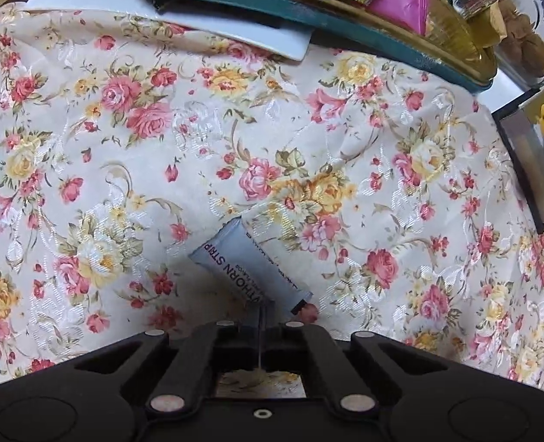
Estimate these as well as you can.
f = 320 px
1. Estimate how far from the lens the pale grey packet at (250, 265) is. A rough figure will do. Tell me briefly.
Along the camera's viewing axis, the pale grey packet at (250, 265) is 16 cm out.
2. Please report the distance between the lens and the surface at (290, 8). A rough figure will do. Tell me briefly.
From where the picture was taken, the surface at (290, 8) is about 16 cm away.
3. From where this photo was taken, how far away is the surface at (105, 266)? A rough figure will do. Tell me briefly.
Measured from the camera, the surface at (105, 266) is 16 cm away.
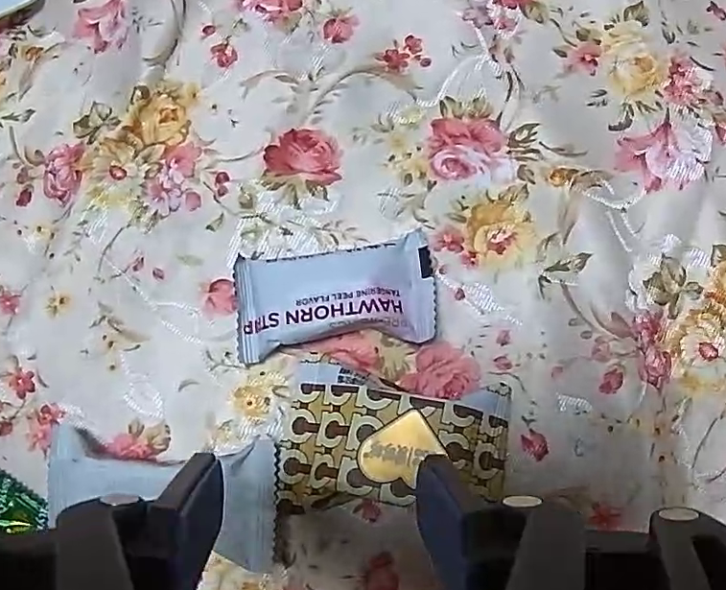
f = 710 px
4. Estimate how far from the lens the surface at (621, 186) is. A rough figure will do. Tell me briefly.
Along the camera's viewing axis, the surface at (621, 186) is 22 cm out.
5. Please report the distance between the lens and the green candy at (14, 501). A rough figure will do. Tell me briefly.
From where the picture was taken, the green candy at (14, 501) is about 22 cm away.
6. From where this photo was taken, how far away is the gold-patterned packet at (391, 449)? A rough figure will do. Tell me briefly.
Measured from the camera, the gold-patterned packet at (391, 449) is 20 cm away.
